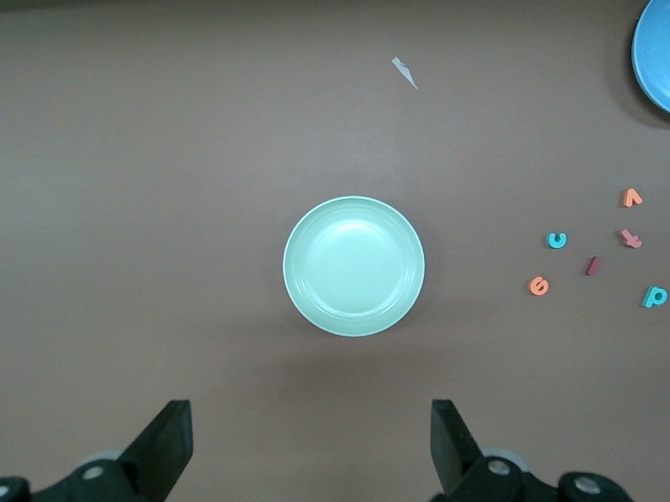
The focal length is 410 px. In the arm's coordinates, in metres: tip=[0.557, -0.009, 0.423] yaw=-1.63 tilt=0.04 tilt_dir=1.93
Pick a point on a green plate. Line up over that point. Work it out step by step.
Green plate: at (354, 266)
Where the gripper would land: (343, 268)
Offset right in the image: about 0.016 m
Offset up in the image: about 0.003 m
Image right, in the arm's axes = (cos(yaw), sin(yaw)) = (cos(-1.63), sin(-1.63)) = (-0.059, -0.998)
Image up, in the arm's axes = (-sin(yaw), cos(yaw)) = (0.998, -0.059)
Move = offset right * image right + offset up * image up = 0.016 * (-0.059, -0.998) + 0.003 * (0.998, -0.059) = (0.002, -0.016) m
Target = tip + move = (0.557, -0.009) + (0.002, -0.016) = (0.559, -0.025) m
Length of the move = sqrt(0.002^2 + (-0.016)^2) = 0.016 m
Lined up before the move (within 0.02 m)? 0.016 < 0.02, so yes
